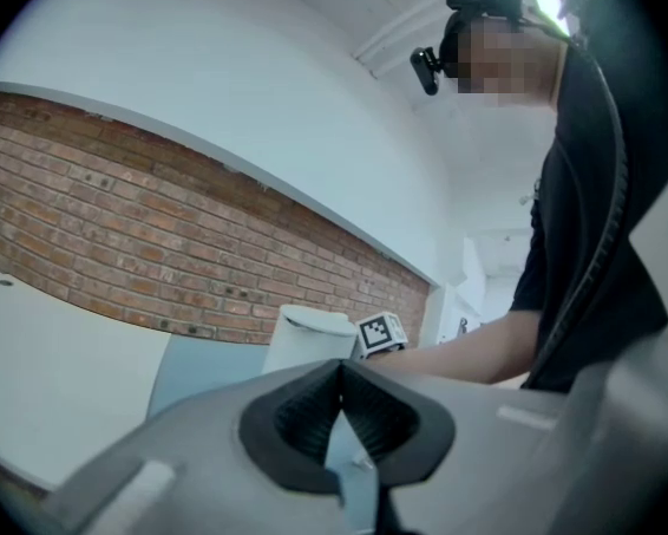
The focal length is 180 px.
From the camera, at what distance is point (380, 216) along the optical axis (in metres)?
1.015

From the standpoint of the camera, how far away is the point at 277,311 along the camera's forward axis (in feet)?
2.445

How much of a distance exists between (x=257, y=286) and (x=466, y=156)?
9.055 ft

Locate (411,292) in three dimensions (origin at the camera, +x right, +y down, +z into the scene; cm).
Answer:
(72.0, 22.8, 157.4)

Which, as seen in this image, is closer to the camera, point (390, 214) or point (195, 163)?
point (195, 163)

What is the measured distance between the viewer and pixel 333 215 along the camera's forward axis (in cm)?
81.6

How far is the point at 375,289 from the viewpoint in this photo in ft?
3.966

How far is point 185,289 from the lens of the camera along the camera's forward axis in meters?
0.510

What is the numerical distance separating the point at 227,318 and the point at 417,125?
7.465ft

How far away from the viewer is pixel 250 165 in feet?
1.793

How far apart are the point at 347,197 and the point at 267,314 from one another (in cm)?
65.7

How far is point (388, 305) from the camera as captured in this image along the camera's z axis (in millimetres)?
1327

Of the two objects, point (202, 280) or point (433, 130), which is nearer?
point (202, 280)

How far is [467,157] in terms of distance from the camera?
1793mm

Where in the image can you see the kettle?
[301, 339]

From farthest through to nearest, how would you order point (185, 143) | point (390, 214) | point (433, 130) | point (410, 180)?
1. point (433, 130)
2. point (410, 180)
3. point (390, 214)
4. point (185, 143)

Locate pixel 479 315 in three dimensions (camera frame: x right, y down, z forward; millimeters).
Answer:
(4233, 1376, 4246)

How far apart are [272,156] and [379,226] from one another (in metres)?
0.675
